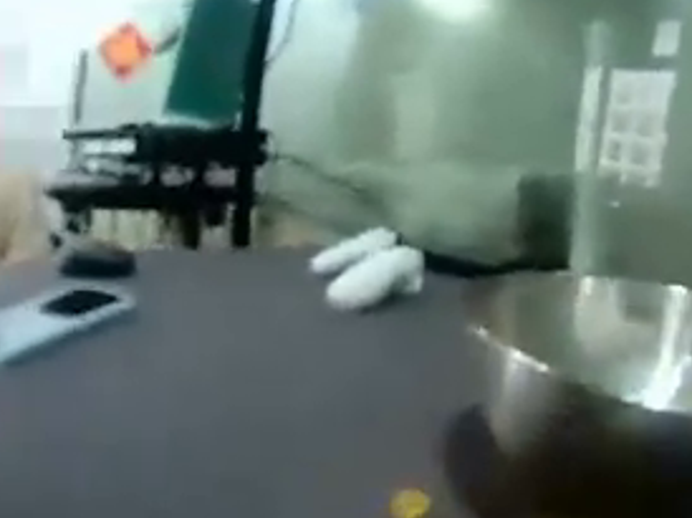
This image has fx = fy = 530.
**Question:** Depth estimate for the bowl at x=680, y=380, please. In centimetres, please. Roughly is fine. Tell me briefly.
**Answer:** Roughly 24 cm.

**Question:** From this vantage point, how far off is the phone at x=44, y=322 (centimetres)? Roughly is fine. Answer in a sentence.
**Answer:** That's 38 cm.

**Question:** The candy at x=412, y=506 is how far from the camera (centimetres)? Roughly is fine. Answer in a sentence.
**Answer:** It's roughly 21 cm from the lens.

